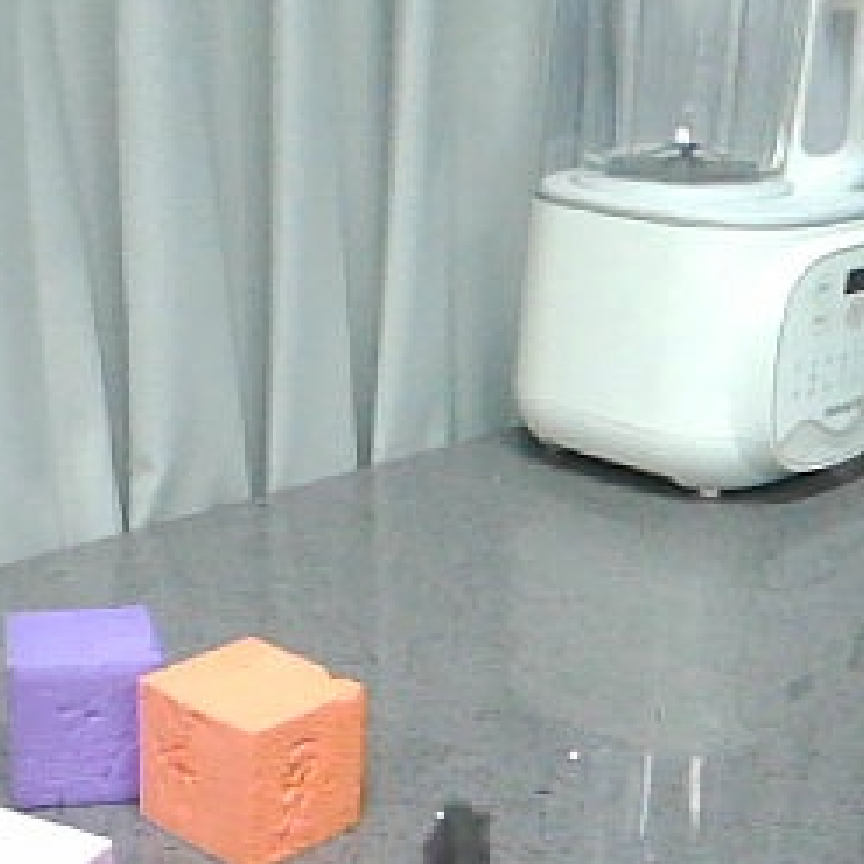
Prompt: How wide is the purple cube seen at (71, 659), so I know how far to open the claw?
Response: 4.7 centimeters wide.

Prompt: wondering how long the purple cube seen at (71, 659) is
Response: Approximately 7.7 centimeters.

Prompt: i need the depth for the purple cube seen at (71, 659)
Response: I'd say 64.8 centimeters.

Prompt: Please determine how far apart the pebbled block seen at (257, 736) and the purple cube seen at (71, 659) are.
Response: Straight line: 9.1 centimeters.

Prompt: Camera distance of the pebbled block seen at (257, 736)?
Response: About 60.3 centimeters from the camera.

